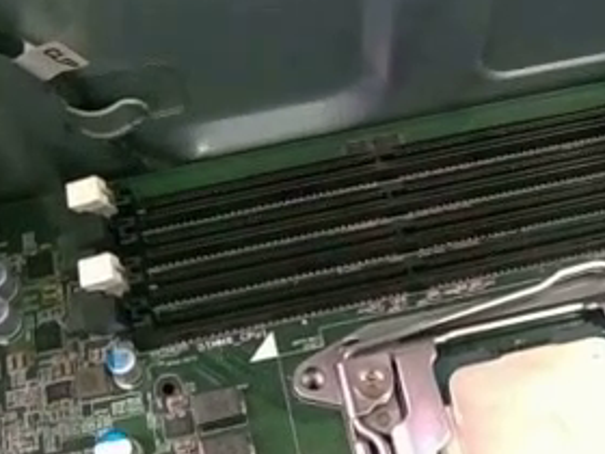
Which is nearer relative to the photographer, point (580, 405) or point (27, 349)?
point (580, 405)

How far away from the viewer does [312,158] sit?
0.217 metres

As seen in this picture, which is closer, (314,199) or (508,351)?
(508,351)

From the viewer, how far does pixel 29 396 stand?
193mm

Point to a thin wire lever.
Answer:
(523, 297)

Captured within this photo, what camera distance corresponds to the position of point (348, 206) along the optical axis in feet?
0.680

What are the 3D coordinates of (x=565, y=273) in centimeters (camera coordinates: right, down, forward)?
(6.1, 1.1, 19.6)

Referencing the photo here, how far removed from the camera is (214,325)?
0.196 meters

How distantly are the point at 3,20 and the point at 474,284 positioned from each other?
11.4 centimetres

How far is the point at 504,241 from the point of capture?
0.666 feet

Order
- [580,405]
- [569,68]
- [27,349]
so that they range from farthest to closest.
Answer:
[569,68], [27,349], [580,405]

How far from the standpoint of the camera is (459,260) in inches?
7.89

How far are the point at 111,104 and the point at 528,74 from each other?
4.03 inches

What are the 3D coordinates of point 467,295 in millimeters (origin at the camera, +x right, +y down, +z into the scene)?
(39, 16, 198)

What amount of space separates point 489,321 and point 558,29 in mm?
72

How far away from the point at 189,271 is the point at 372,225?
45 mm

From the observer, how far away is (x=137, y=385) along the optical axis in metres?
0.192

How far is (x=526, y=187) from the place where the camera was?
21.1 cm
